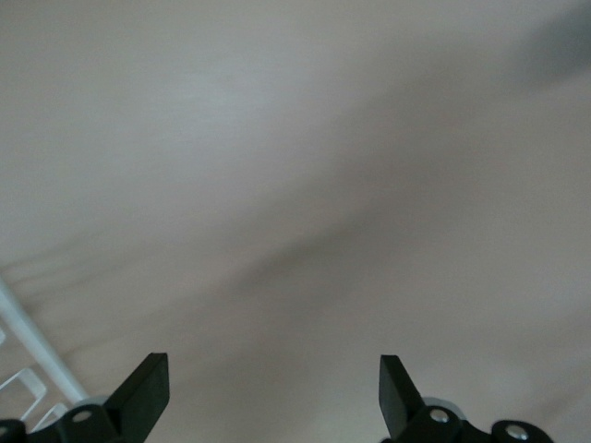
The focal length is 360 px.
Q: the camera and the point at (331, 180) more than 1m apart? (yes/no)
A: No.
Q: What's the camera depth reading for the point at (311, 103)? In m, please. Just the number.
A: 0.439
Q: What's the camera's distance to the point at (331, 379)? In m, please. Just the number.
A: 0.527
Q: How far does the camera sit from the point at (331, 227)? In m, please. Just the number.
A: 0.476
